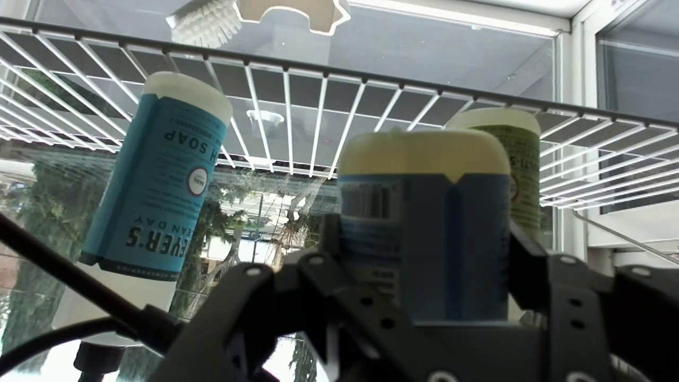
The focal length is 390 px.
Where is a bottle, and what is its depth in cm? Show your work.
Location: (423, 179)
Endpoints: (340, 225), (508, 225)
Span in pixels = 508 - 340 = 168 px
Real span ~ 5.8 cm
Distance from the camera = focal length * real span / span in pixels = 390 * 5.8 / 168 = 13.5 cm
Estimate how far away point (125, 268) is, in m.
0.232
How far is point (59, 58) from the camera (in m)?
0.272
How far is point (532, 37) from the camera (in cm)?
67.2
